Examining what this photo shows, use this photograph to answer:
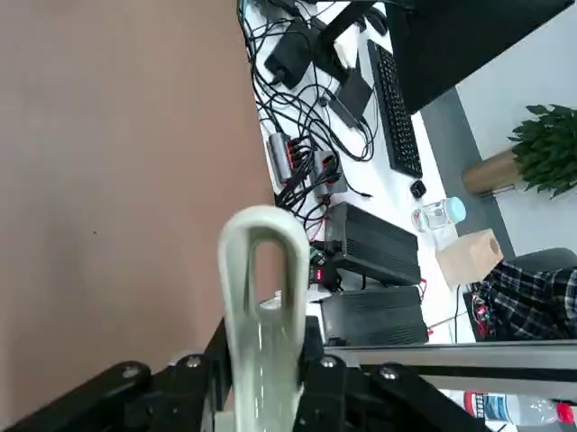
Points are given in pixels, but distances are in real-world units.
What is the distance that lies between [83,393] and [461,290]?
3.419 feet

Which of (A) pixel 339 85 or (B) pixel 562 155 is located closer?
(A) pixel 339 85

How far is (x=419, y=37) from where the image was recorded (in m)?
0.759

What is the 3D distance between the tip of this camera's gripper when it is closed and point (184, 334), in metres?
0.353

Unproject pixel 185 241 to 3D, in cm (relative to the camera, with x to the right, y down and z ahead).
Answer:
(-15.1, 3.0, 50.6)

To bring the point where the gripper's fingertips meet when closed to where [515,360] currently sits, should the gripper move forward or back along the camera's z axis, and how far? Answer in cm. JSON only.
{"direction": "forward", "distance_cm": 14.7}

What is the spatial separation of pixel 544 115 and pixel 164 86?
122.92 inches

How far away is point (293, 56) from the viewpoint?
2.549ft

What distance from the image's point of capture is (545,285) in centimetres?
122.2

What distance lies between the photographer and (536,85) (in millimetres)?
2847

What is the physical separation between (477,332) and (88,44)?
108.4 cm

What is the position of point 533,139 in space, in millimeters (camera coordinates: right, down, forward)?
(1881, -635, 2680)

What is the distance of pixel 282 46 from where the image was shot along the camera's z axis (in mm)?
763

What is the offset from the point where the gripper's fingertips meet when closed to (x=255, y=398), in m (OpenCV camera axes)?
(-0.006, 0.022, -0.014)

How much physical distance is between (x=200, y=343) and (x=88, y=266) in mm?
175

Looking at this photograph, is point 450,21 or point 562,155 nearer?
point 450,21

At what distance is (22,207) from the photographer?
0.395 meters

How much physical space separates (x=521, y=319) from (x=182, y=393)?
1.443 m

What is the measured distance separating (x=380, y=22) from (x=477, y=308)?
3.020 ft

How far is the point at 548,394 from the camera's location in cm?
28.6

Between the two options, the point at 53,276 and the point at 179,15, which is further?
the point at 179,15

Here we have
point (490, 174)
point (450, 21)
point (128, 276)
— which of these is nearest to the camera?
point (128, 276)

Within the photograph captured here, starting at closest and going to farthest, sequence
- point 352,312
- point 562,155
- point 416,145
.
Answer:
point 352,312 → point 416,145 → point 562,155

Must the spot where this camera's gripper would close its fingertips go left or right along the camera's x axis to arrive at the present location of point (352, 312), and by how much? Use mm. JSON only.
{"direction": "right", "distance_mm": 116}

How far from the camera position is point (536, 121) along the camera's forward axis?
2.736 meters

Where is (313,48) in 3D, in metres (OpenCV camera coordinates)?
(0.056, -0.416, 0.837)

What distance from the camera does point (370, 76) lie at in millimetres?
1006
